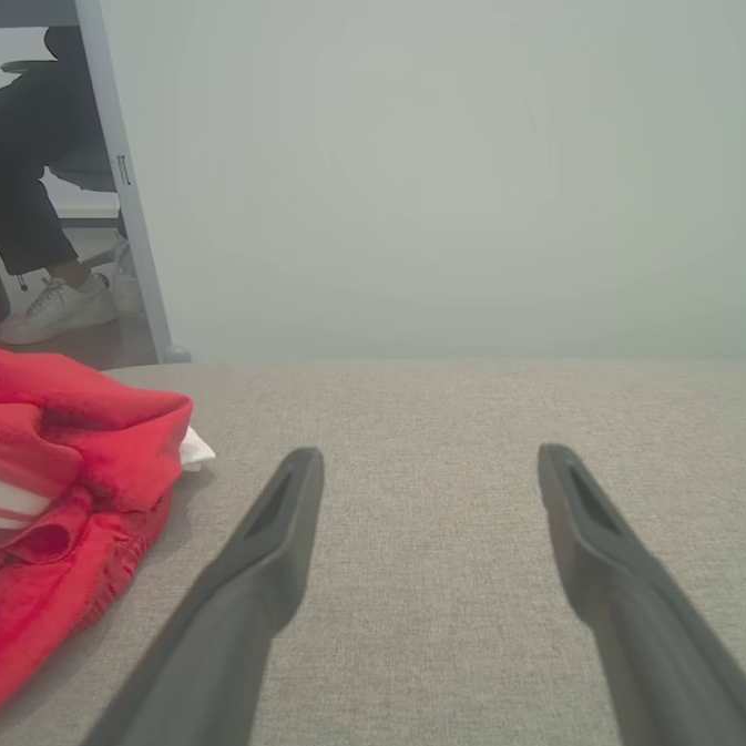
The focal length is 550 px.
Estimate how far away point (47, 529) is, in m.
0.237
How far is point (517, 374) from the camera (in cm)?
48.1
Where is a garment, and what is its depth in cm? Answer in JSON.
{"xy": [18, 129], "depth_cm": 126.5}
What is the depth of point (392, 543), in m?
0.290
